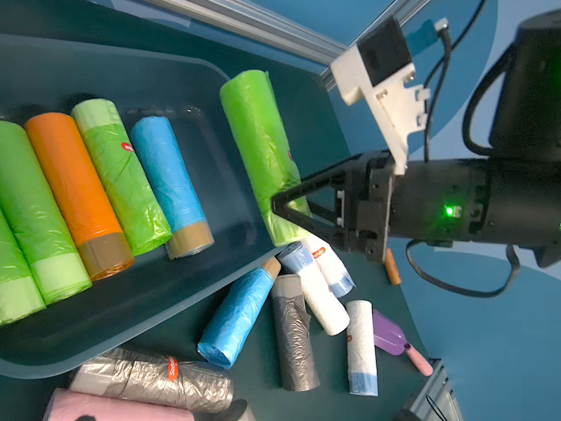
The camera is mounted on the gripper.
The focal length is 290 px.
If you pull the bright green roll @ column 140, row 215 toward the centre of the photo, on which side of it are you, right or left? -> Right.
Excluding the object nearer the right edge of the view, which one remains, the bright green roll @ column 140, row 215 or the blue roll @ column 226, row 333? -> The bright green roll.
